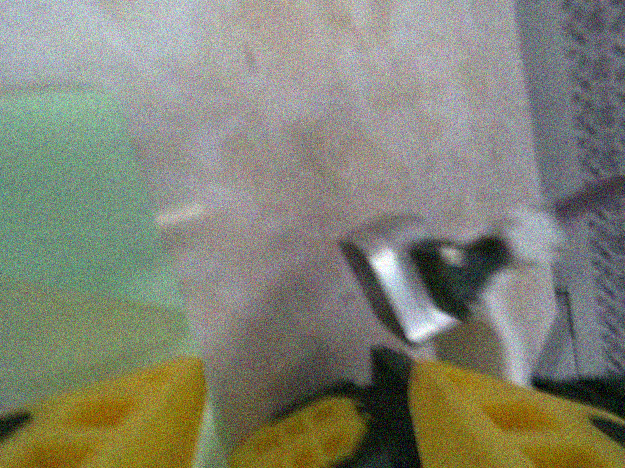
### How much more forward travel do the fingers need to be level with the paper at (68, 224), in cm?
3.0

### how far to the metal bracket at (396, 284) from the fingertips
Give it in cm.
3.8

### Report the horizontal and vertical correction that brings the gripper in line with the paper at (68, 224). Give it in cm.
left: 6.9, up: 2.7

